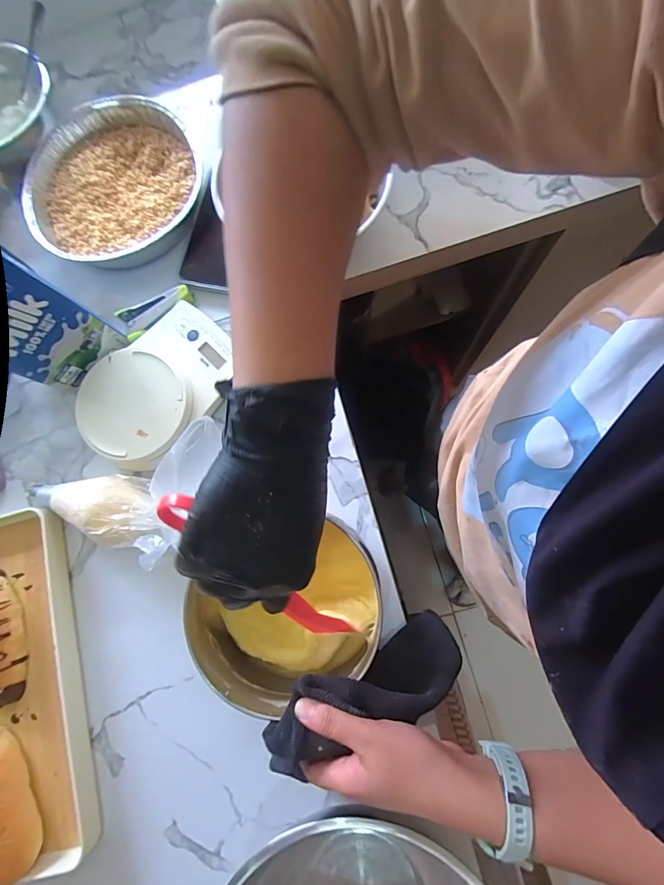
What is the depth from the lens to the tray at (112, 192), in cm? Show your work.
Edges: (22, 183), (202, 183)
Physical size across the line of sight ≈ 22.4 cm
Apparent size = 202 - 22 = 180 px
Focal length ≈ 400 px
Depth = focal length * physical size / apparent size = 400 * 22.4 / 180 = 49.8 cm
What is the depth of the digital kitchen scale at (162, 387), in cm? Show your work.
Edges: (91, 449), (219, 325)
Physical size across the line of sight ≈ 20.0 cm
Apparent size = sqrt((219 - 91)^2 + (449 - 325)^2) = 178 px
Depth = focal length * physical size / apparent size = 400 * 20.0 / 178 = 44.9 cm
